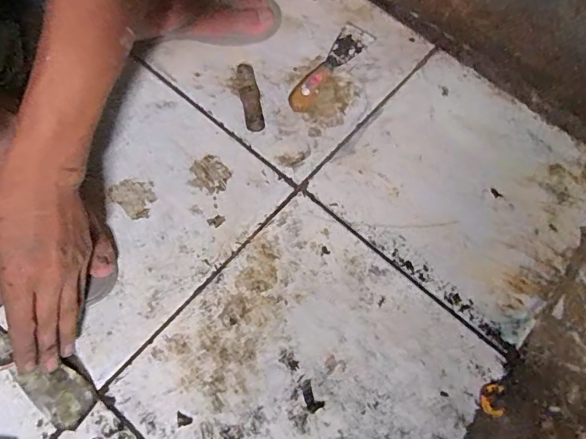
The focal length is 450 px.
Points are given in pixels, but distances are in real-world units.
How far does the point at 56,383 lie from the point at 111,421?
63 millimetres

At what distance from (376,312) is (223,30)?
1.340 feet

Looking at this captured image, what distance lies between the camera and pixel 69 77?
35.6cm

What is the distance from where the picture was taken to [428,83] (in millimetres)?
608

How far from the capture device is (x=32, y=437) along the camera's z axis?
16.90 inches

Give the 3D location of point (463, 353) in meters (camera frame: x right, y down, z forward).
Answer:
(0.180, 0.142, 0.473)

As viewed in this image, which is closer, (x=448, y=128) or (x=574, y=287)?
(x=574, y=287)

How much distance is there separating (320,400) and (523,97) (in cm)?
46.8

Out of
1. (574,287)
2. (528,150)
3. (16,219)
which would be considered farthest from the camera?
(528,150)

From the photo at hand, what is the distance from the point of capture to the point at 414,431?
1.452 feet

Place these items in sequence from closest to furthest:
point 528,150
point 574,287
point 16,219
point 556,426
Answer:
point 16,219 < point 556,426 < point 574,287 < point 528,150

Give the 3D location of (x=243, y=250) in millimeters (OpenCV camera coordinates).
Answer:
(-56, 35, 506)

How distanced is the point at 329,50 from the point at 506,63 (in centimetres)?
23.6

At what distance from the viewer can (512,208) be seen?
535mm

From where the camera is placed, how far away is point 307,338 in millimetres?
473

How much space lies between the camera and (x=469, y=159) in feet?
1.85

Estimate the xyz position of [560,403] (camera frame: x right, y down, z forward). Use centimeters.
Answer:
(27.0, 18.5, 45.2)

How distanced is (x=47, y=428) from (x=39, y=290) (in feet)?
0.51

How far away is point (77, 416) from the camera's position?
42.4 centimetres

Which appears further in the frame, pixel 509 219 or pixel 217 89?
pixel 217 89

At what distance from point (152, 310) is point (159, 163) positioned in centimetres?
17.7

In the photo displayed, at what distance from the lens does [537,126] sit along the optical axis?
0.58 meters

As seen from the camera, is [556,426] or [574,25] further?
[574,25]
